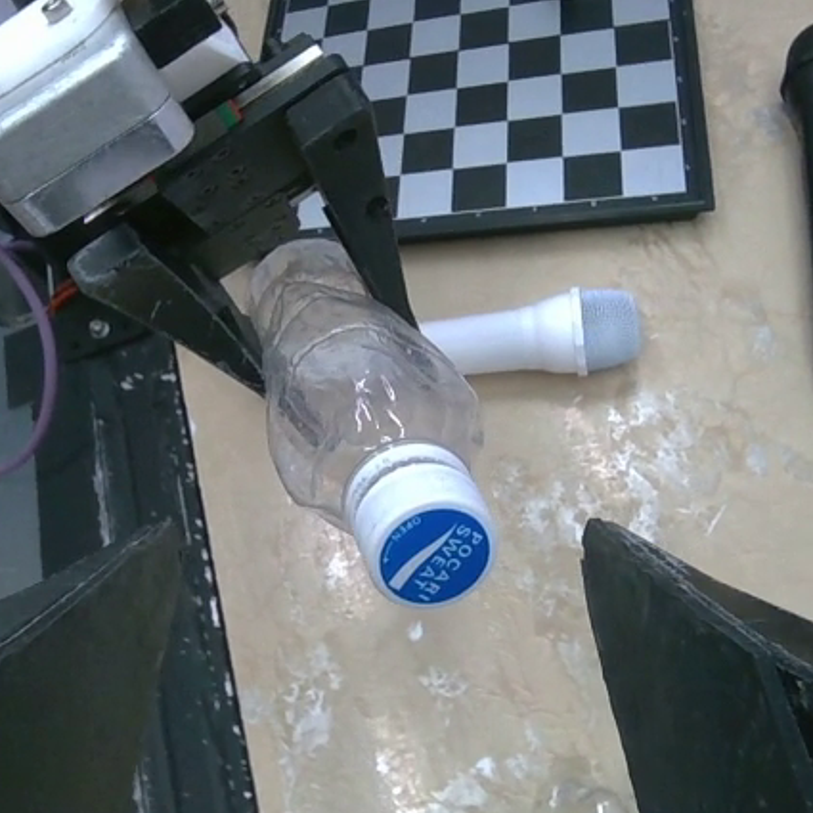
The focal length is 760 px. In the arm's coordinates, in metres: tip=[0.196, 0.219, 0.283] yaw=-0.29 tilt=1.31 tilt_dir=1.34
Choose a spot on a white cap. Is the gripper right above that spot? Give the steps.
White cap: pixel (417, 513)
Where the gripper would land: (390, 553)
Error right in the picture ≈ 0.006 m
Error up in the picture ≈ 0.007 m
Picture right, in the arm's axes = (cos(yaw), sin(yaw)) = (cos(-0.29), sin(-0.29)) = (0.958, -0.286)
Picture up, in the arm's axes = (-sin(yaw), cos(yaw)) = (0.286, 0.958)
Move = error right · picture right + error up · picture up = 0.006 · (0.958, -0.286) + 0.007 · (0.286, 0.958) = (0.008, 0.005) m
Goal = tip + move = (0.196, 0.219) + (0.008, 0.005) = (0.204, 0.224) m
Distance to move = √(0.008² + 0.005²) = 0.009 m
Lined up (within 0.02 m)? 0.009 < 0.02, so yes
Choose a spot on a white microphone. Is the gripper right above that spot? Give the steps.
White microphone: pixel (584, 331)
Where the gripper would land: (390, 553)
Error right in the picture ≈ 0.056 m
Error up in the picture ≈ 0.176 m
Picture right, in the arm's axes = (cos(yaw), sin(yaw)) = (cos(-0.29), sin(-0.29)) = (0.958, -0.286)
Picture up, in the arm's axes = (-sin(yaw), cos(yaw)) = (0.286, 0.958)
Move = error right · picture right + error up · picture up = 0.056 · (0.958, -0.286) + 0.176 · (0.286, 0.958) = (0.104, 0.153) m
Goal = tip + move = (0.196, 0.219) + (0.104, 0.153) = (0.300, 0.372) m
Distance to move = √(0.104² + 0.153²) = 0.185 m
Lined up (within 0.02 m)? 0.185 ≥ 0.02, so no
